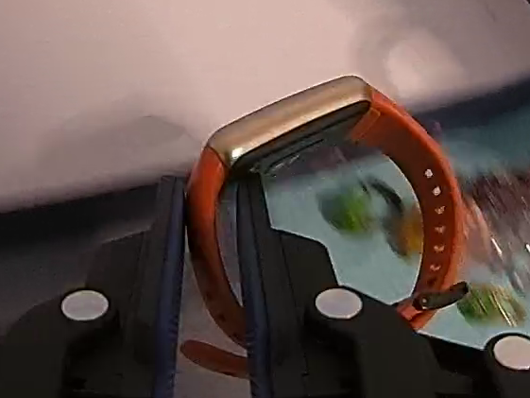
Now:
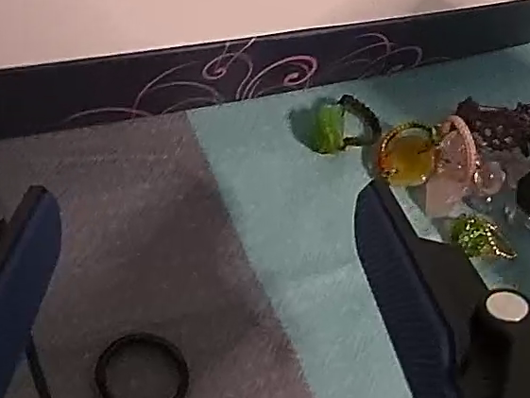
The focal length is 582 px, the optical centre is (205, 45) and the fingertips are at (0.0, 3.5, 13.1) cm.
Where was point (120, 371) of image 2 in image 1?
out of view
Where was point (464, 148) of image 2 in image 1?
[479, 216]
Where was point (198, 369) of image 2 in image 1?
out of view
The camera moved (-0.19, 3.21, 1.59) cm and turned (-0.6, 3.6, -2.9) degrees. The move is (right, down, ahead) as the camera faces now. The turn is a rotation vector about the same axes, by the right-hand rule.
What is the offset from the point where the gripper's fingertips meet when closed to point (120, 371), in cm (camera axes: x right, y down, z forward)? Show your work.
Same point in image 1: out of view, so can't triangulate
Estimated depth ≈ 12.5 cm
Right of the camera ≈ -2.1 cm
Down from the camera ≈ 7.9 cm
From the fingertips = (right, down, depth) - fingertips = (-2.1, 7.9, 12.5) - (0.0, 3.5, 13.1) = (-2.1, 4.4, -0.6) cm
Between the fingers? no
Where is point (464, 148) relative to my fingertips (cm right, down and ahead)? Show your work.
Same point in image 1: (479, 216)
Lens distortion: too large to triangulate
Estimated depth ≈ 16.3 cm
Right of the camera ≈ 7.9 cm
Down from the camera ≈ 3.1 cm
From the fingertips = (right, down, depth) - fingertips = (7.9, 3.1, 16.3) - (0.0, 3.5, 13.1) = (7.9, -0.4, 3.2) cm
Between the fingers? no
